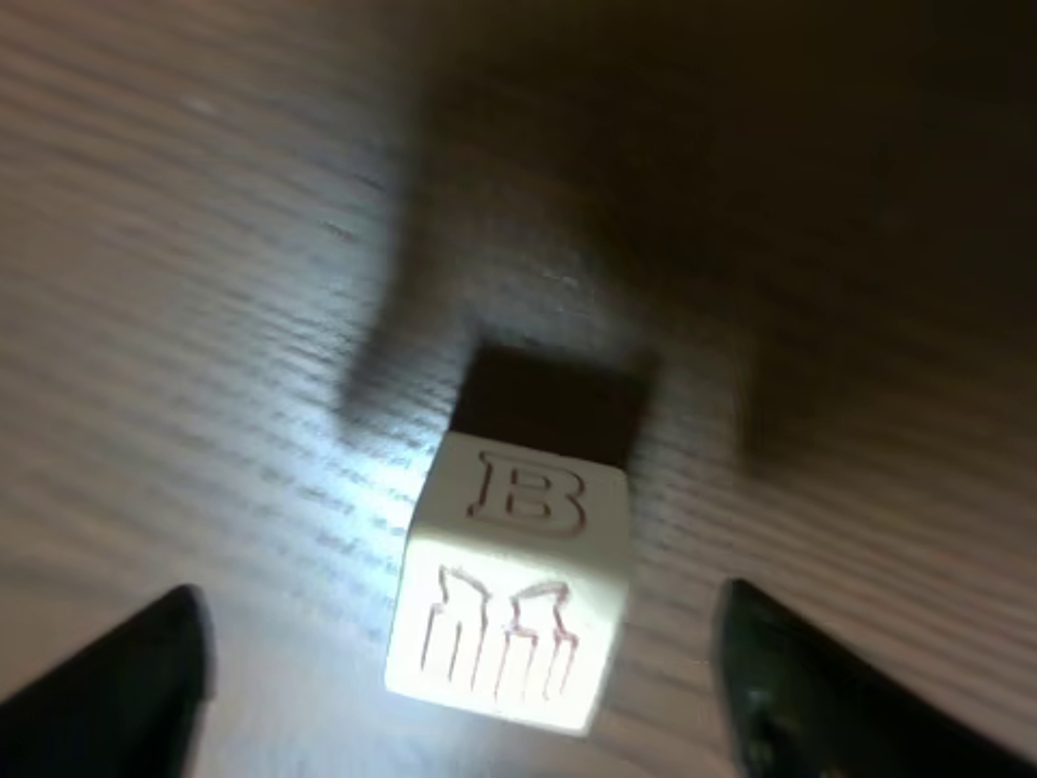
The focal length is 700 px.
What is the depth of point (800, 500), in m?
0.112
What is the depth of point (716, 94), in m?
0.092
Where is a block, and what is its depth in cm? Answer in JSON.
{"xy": [515, 584], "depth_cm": 9.1}
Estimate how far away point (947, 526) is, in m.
0.109
